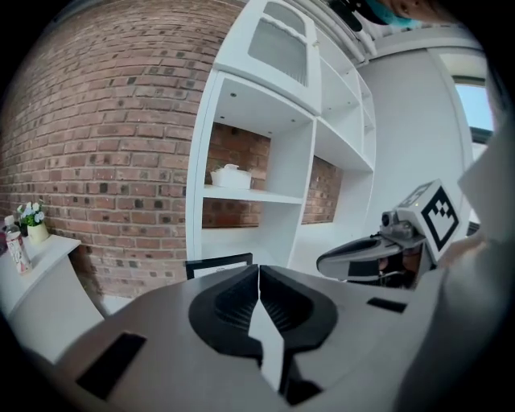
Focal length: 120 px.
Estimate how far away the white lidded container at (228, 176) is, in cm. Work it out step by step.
Real size ≈ 12.4 cm
Edge pixels: (211, 174), (251, 177)
Apparent size = √((251 - 211)² + (177 - 174)²) = 40 px
Depth = focal length · real size / apparent size = 120 · 12.4 / 40 = 37.2 cm
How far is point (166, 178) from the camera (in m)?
0.419
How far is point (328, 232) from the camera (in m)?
0.854
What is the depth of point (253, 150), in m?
0.560
